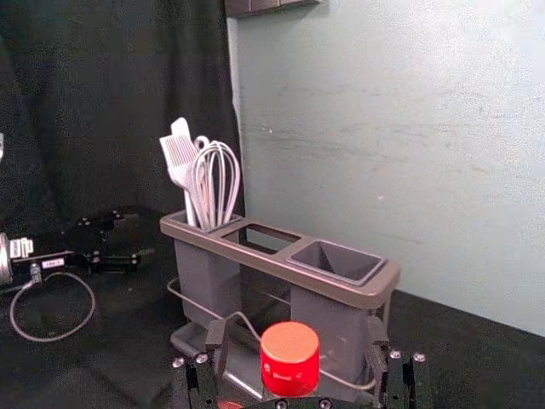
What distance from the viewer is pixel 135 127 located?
2.685 ft

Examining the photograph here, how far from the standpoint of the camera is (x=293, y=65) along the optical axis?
0.83 meters

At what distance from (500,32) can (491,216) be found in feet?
1.11

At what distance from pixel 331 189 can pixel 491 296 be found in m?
0.42

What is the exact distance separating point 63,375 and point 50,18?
26.16 inches

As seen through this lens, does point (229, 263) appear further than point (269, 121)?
No

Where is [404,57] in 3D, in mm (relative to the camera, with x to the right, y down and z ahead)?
(270, -300, 675)

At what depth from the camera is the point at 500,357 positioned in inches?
14.89

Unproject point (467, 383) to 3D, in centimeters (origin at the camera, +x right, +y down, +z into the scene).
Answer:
(20.6, 18.9, 35.1)

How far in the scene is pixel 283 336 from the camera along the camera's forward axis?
0.17 meters

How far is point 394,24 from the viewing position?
668mm

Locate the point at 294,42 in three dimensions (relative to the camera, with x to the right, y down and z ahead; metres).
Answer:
(0.054, -0.395, 0.808)

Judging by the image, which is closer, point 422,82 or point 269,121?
point 422,82

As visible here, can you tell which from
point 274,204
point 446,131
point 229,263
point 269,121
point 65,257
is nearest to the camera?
point 229,263

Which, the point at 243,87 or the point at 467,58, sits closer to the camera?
the point at 467,58

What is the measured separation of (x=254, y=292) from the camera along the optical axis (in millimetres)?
503

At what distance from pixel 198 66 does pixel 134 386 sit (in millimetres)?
762

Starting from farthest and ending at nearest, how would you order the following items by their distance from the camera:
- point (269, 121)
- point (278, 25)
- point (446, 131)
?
point (269, 121), point (278, 25), point (446, 131)

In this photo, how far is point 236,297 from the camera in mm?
374

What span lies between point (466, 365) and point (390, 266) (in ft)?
0.72

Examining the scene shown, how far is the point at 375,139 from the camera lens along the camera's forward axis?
29.92 inches

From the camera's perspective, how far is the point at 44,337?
1.365 feet

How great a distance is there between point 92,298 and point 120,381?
0.17 metres
